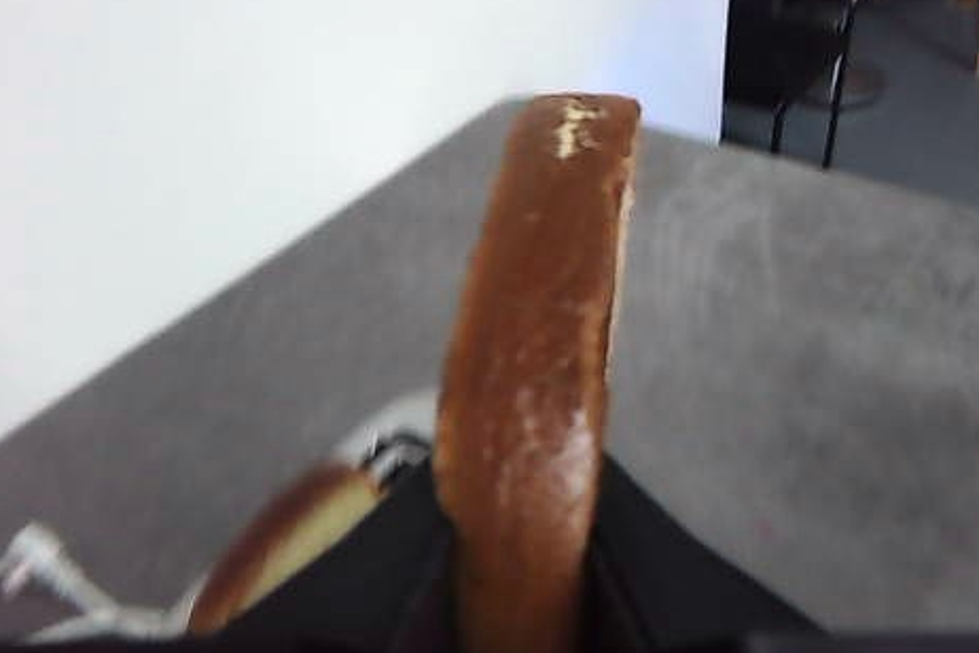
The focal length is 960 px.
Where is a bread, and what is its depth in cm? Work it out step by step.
Location: (526, 367)
Opposite edges: (438, 411), (602, 429)
Apparent size = sqrt((602 - 438)^2 + (429 - 411)^2) = 165 px
True size ≈ 1.7 cm
Depth = focal length * true size / apparent size = 960 * 1.7 / 165 = 9.9 cm
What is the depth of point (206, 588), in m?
0.39
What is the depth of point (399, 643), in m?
0.08
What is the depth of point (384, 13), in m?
0.99
